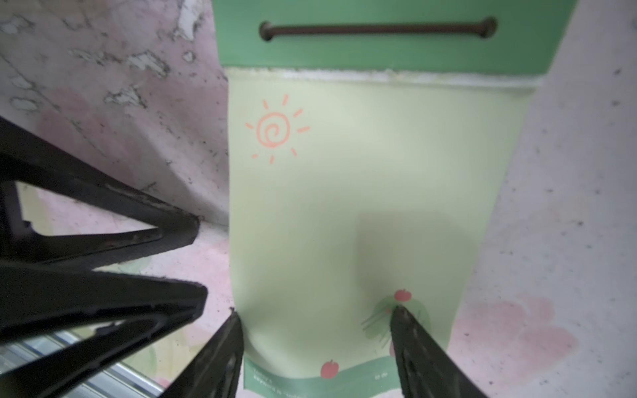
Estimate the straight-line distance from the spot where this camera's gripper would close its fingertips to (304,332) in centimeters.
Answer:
0.7

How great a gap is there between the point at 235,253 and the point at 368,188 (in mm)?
58

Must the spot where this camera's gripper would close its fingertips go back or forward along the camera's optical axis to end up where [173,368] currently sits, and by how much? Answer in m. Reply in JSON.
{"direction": "forward", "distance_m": 0.058}

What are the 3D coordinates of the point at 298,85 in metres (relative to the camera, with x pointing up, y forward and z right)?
(0.032, 0.069, -0.005)

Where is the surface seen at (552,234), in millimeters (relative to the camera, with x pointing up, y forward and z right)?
(-15, 87, 92)

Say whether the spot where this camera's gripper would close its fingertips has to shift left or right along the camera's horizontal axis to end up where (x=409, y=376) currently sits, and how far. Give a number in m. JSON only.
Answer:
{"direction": "right", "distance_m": 0.034}

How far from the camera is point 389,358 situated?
103 mm

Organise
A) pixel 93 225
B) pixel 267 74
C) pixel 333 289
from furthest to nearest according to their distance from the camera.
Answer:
pixel 93 225, pixel 333 289, pixel 267 74

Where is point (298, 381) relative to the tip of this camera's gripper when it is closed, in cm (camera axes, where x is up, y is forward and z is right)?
(-2.7, 0.5, -0.8)

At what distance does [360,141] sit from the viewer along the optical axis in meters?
0.074

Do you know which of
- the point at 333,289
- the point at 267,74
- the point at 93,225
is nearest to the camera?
the point at 267,74

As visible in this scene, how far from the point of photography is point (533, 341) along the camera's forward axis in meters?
0.103

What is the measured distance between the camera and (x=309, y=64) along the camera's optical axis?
0.215 feet

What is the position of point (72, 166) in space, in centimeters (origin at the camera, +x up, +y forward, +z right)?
(0.9, 8.1, -8.8)

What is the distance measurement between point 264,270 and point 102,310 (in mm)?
48

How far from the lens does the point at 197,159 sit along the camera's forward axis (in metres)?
0.101

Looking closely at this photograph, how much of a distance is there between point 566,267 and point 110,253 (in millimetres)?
191

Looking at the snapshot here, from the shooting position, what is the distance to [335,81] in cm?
6.7

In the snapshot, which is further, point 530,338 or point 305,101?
point 530,338

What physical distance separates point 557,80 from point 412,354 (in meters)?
0.096

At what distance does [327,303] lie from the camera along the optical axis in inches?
3.65

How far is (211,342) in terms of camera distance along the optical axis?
7.5cm

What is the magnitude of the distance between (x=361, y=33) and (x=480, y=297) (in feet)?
0.364

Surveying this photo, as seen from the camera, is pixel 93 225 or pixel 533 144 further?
pixel 93 225

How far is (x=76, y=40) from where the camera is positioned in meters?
0.093

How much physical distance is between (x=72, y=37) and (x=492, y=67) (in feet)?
0.510
